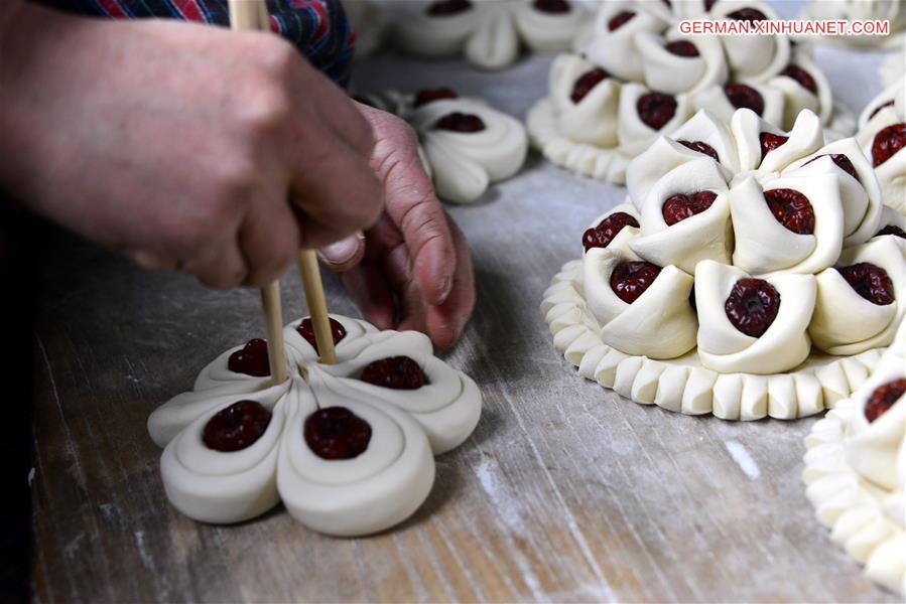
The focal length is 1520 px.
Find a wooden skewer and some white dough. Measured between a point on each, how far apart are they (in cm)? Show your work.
Wooden skewer: pixel (317, 306), depth ≈ 56.1 cm
White dough: pixel (287, 448), depth ≈ 54.2 cm
Difference in the image plane ≈ 5.2 cm
Depth difference = 56.1 − 54.2 = 1.9 cm
Distance = √(difference in the image plane² + depth difference²) = √(5.2² + 1.9²) = 5.5 cm
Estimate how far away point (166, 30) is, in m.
0.471
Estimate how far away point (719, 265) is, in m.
0.579
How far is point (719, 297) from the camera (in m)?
0.574
